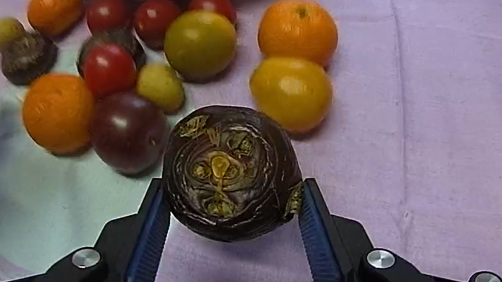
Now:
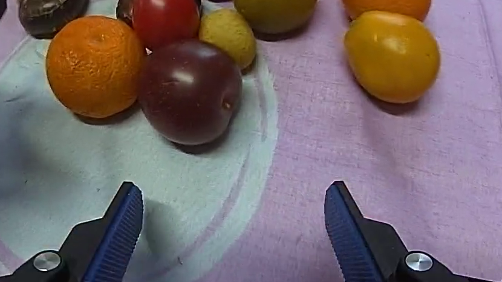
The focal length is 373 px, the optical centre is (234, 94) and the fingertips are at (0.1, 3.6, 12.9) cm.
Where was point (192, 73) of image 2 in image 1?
[126, 119]
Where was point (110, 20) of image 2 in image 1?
[69, 77]
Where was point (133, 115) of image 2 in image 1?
[88, 150]
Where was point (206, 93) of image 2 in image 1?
[135, 134]
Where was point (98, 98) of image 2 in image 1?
[60, 138]
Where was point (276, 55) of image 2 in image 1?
[200, 96]
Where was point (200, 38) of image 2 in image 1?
[136, 89]
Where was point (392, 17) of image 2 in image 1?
[291, 61]
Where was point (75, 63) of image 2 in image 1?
[42, 113]
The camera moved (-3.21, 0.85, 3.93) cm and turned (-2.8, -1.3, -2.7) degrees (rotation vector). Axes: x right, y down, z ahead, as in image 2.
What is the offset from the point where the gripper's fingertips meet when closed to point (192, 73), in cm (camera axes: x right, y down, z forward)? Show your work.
Same point in image 1: (126, 119)
Lens distortion: too large to triangulate
Depth by eye ≈ 12.6 cm
Right of the camera = (x - centre x) · depth / focal length = (192 - 234) · 12.6 / 373 = -1.4 cm
Down from the camera = (y - centre y) · depth / focal length = (73 - 94) · 12.6 / 373 = -0.7 cm
Offset = (right, down, depth) - fingertips = (-1.4, -0.7, 12.6) - (0.1, 3.6, 12.9) = (-1.5, -4.3, -0.3) cm
Between the fingers? no
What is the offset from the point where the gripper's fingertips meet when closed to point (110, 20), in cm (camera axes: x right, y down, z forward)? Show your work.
Same point in image 1: (69, 77)
Lens distortion: large, but it mostly cancels out here
Corrected for the turn = (69, 77) rotated by (2.8, 1.3, 2.7) degrees = (80, 51)
Parallax in y = 51 - 20 = 31 px
Pixels from centre = 51 - 94 = -43 px
Depth = (focal length · move down - pixels from centre · move ahead) / parallax = (373 · 0.85 - (-43) · 3.93) / 31 = (317.05 - (-168.99)) / 31 = 486.04 / 31 = 15.7 cm
Right of the camera ≈ -5.5 cm
Down from the camera ≈ -3.3 cm
Offset = (right, down, depth) - fingertips = (-5.5, -3.3, 15.7) - (0.1, 3.6, 12.9) = (-5.6, -6.9, 2.8) cm
Between the fingers? no
